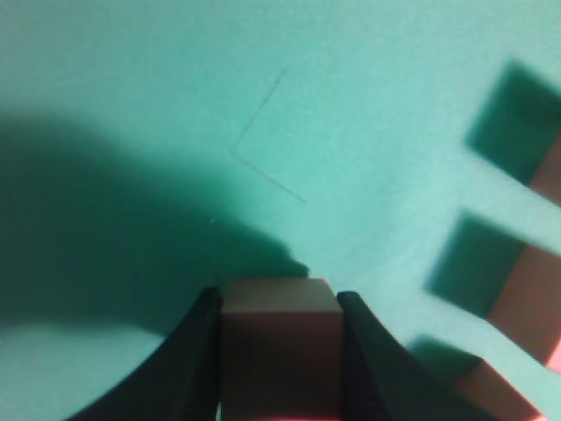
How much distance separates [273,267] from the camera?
13.9 cm

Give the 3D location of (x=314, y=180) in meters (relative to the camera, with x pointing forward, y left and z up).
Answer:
(0.136, -0.010, 0.005)

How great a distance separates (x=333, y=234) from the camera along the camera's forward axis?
5.50 inches

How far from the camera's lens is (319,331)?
0.342 feet

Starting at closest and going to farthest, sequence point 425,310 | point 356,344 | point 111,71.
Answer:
point 356,344, point 111,71, point 425,310

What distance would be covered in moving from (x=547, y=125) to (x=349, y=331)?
98 mm

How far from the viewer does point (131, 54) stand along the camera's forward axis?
12.6 cm

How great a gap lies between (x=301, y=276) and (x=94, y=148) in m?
0.075

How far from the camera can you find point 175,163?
131 mm

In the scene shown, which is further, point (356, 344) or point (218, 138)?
point (218, 138)

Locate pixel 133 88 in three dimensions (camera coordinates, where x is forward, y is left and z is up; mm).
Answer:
(127, 44, 31)

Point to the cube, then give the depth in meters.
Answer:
(280,343), 0.104 meters

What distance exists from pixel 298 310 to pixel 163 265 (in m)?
0.052

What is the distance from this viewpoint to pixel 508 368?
0.154m

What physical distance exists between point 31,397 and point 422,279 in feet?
0.431

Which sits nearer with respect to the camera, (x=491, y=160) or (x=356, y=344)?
(x=356, y=344)

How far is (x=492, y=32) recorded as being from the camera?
0.446 feet

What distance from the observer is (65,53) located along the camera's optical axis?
0.124 metres
